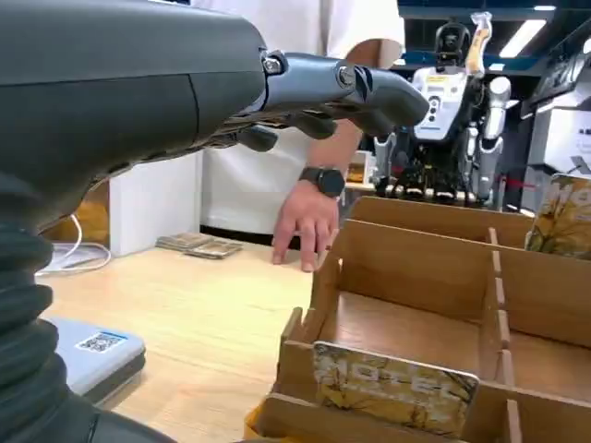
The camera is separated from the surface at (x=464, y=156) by 2039 mm.
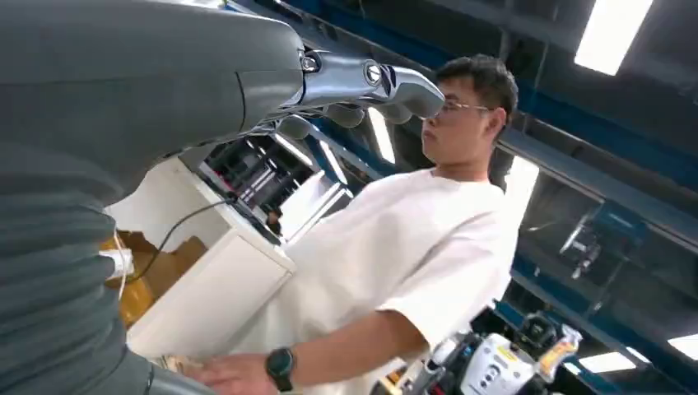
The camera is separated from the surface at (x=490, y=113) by 693 mm.
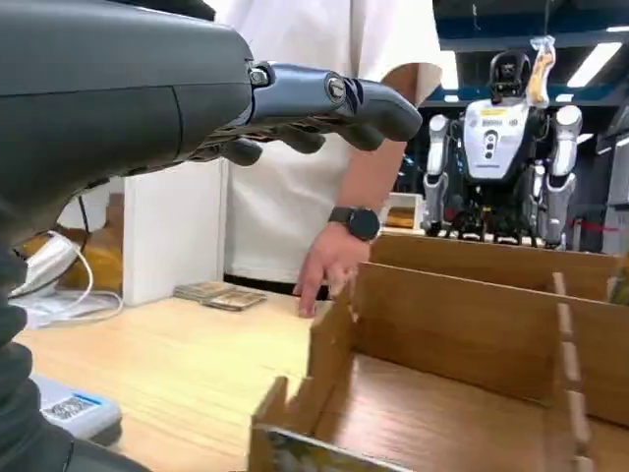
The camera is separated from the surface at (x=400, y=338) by 225 mm.
